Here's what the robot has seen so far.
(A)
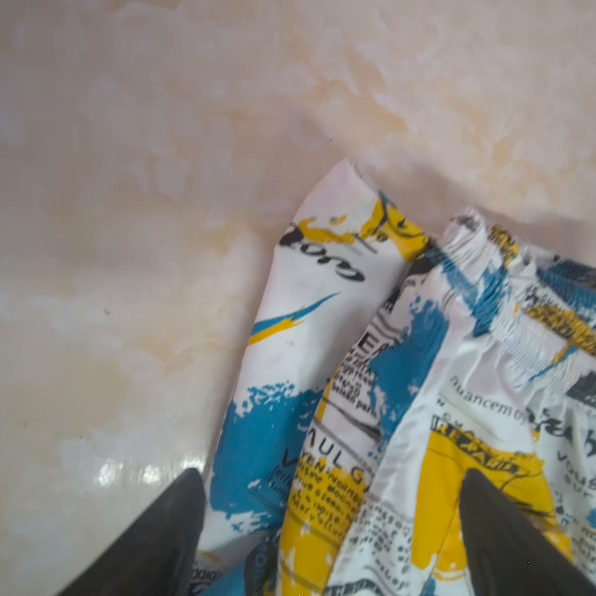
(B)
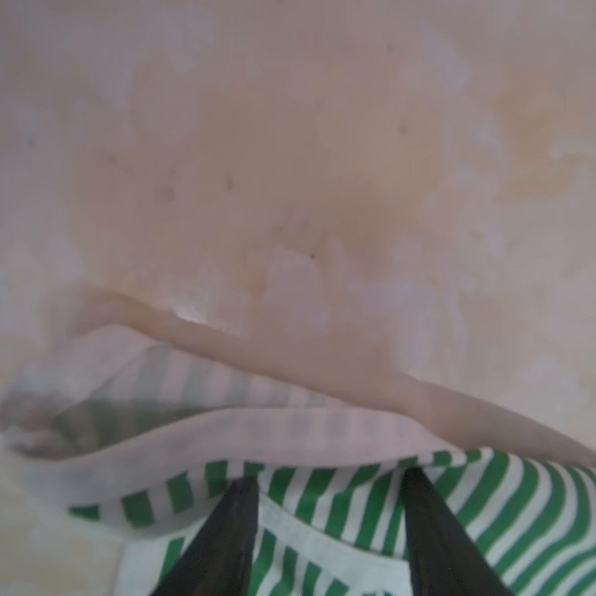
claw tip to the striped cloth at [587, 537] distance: 3 inches.
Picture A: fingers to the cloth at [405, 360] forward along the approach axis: 2 inches.
